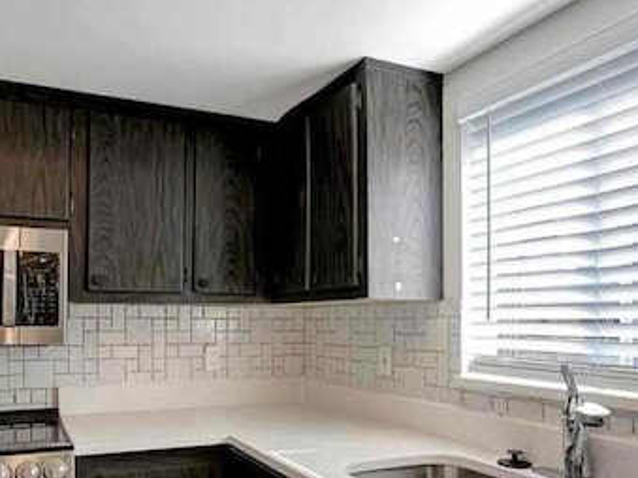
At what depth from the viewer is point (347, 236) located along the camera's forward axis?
2045mm

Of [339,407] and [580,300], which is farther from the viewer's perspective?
[339,407]

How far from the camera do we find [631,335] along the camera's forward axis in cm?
151

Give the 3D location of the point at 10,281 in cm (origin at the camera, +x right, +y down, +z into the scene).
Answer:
(-111, 15, 193)

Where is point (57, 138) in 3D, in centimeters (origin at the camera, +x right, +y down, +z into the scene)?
(-102, -39, 217)

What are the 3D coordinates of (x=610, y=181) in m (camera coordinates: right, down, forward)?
(0.75, -0.14, 1.61)

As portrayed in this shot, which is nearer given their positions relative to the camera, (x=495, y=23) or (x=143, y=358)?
(x=495, y=23)

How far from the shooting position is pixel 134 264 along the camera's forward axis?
2269mm

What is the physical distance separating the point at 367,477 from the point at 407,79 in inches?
52.3

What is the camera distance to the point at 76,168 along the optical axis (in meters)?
2.20

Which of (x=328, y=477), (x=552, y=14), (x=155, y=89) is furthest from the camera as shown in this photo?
(x=155, y=89)

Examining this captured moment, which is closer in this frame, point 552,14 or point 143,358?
point 552,14

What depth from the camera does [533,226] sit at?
5.97 feet

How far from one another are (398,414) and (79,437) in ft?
3.92

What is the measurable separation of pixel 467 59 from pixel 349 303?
98 cm

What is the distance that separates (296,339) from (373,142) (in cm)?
130

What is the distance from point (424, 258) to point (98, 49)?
1295 mm

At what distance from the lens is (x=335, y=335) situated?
2691mm

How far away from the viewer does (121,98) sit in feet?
7.51

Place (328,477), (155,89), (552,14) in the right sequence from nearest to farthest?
(328,477), (552,14), (155,89)

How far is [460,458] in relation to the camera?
67.5 inches

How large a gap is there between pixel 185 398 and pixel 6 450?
997mm

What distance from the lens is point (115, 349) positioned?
2.44m
